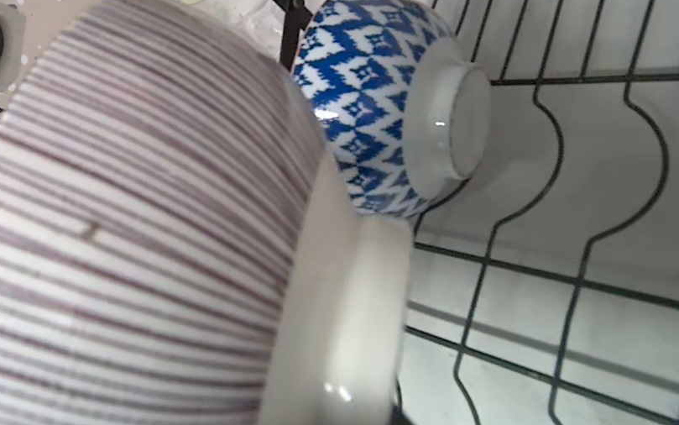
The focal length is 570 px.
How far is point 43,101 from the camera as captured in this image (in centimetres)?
6.9

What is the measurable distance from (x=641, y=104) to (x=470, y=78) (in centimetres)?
7.9

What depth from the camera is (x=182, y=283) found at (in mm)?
75

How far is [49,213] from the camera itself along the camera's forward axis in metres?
0.067

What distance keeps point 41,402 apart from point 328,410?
4.1 cm

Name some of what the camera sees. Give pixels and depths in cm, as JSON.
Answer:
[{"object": "blue bowl", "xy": [370, 97], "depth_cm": 25.2}]

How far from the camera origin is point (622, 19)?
32.0 cm

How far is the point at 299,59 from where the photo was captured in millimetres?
257

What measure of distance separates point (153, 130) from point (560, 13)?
1.016 ft

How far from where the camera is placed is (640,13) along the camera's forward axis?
0.316 meters

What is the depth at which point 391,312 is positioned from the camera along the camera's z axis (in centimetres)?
9.5

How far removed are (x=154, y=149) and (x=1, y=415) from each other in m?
0.037

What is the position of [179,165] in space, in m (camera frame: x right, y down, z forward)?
(-0.022, -0.006, 0.077)

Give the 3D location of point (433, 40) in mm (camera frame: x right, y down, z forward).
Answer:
(40, -71, 267)

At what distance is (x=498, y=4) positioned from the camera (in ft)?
1.182
